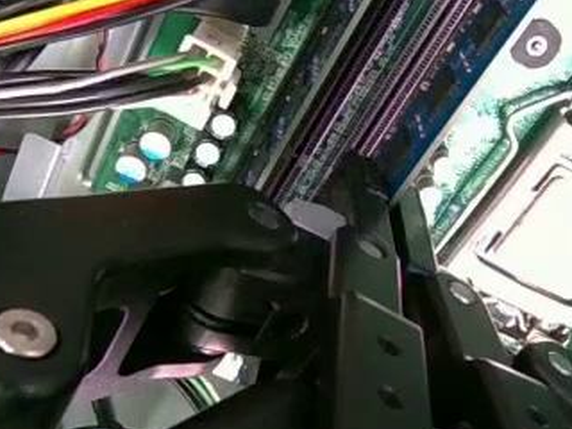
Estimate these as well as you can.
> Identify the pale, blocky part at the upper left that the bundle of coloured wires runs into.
It is a power cable connector.
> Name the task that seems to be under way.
Handling a computer memory module
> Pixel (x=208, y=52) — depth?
Close to 15.0 cm.
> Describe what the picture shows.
A black robotic gripper reaches over a green circuit board inside a computer, with long parallel slots, a bundle of coloured cables at the upper left and a metal-framed socket at the right.
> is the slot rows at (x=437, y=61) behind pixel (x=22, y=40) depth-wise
yes
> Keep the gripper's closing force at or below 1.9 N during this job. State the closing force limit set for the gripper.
The gripper's closing force limit is 1.9 N.
